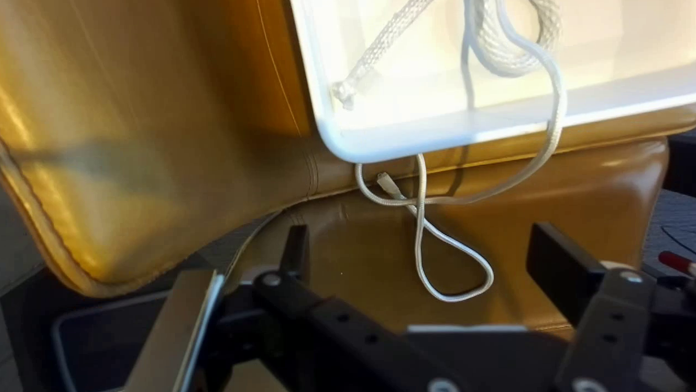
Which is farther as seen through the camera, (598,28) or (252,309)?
(598,28)

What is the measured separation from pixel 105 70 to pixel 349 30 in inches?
10.17

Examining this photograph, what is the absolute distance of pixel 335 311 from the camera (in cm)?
9.5

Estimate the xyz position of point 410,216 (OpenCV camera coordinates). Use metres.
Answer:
(0.065, 0.021, 0.419)

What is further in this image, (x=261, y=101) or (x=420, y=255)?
(x=420, y=255)

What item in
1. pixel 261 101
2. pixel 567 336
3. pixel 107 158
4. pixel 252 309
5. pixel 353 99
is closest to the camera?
pixel 252 309

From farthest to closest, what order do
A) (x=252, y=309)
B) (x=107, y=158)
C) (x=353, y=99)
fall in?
(x=353, y=99)
(x=107, y=158)
(x=252, y=309)

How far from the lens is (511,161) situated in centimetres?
41.2

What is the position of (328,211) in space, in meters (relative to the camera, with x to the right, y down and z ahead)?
(-0.019, 0.016, 0.402)

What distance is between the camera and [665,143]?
413mm

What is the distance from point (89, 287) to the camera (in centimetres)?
13.8

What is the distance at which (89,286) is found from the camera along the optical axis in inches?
5.42

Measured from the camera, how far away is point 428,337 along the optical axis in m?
0.10

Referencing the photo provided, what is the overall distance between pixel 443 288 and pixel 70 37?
15.86 inches

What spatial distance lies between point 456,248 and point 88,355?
1246mm

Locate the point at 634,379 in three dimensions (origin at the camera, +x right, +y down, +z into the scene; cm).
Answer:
(5.3, 3.4, 7.5)

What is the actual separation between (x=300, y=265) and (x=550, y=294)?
0.305ft

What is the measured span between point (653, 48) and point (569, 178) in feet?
0.47

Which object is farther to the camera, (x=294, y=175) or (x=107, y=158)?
(x=294, y=175)

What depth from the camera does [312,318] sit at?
0.09 meters

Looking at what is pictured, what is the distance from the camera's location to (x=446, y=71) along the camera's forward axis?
0.39 metres

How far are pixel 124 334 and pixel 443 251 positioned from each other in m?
1.12

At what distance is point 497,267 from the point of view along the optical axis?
449 mm
